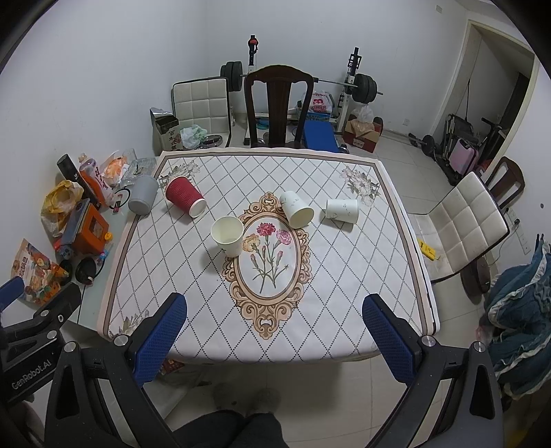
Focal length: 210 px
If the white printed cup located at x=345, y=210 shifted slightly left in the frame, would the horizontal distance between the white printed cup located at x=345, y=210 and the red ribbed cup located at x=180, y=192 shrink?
yes
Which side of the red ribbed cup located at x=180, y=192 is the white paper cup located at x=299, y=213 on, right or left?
right
